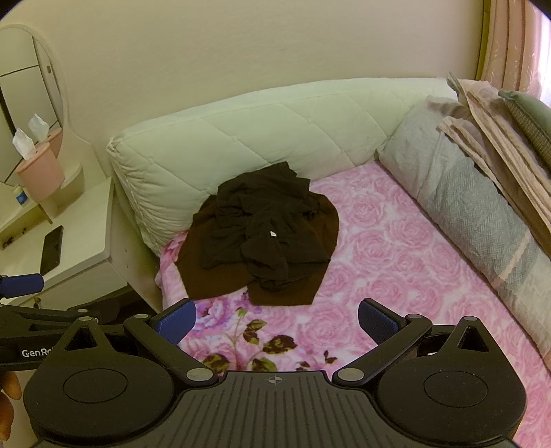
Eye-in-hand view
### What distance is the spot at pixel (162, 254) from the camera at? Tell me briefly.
Roughly 69.8 cm.

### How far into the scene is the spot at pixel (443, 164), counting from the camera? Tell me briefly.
I'd estimate 61.8 cm.

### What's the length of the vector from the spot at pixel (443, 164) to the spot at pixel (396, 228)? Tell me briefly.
That's roughly 25.1 cm.

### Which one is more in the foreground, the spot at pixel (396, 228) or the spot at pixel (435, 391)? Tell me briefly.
That's the spot at pixel (435, 391).

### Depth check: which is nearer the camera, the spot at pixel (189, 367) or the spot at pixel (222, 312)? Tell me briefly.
The spot at pixel (189, 367), it seems.

